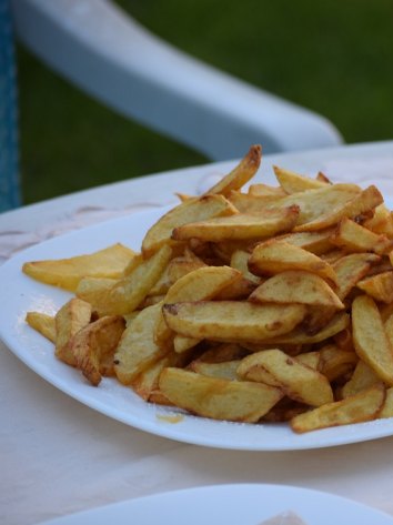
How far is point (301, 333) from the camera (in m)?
1.063
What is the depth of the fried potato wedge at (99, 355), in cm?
108.2
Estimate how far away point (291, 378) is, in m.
1.042
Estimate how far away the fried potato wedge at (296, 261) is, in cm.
106.1
